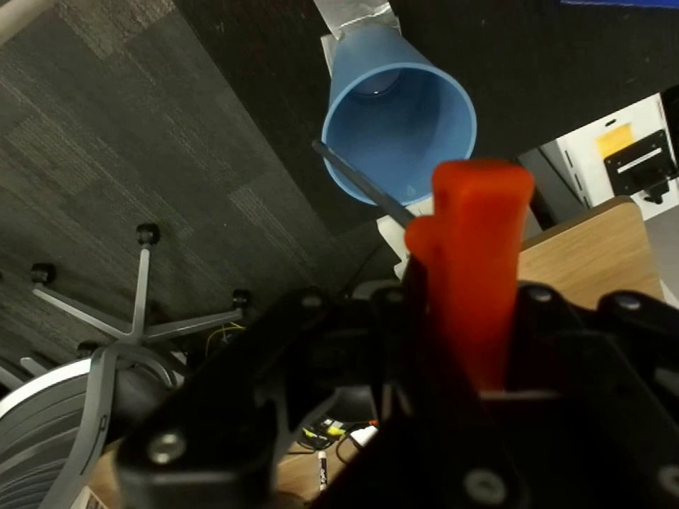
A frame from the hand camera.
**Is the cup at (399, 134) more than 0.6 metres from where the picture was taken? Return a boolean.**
False

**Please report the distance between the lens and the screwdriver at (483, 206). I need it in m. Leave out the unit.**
0.12

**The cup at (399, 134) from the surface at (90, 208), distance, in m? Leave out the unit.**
1.42

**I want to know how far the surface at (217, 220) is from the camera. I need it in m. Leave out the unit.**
1.60

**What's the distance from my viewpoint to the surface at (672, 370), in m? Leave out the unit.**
0.11

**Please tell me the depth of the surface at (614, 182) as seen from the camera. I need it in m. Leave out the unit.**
1.43

